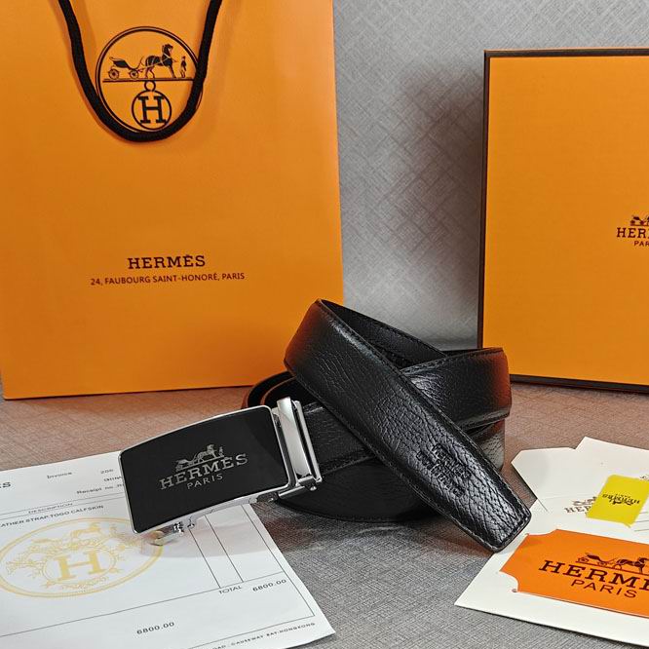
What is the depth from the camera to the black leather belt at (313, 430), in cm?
45.7
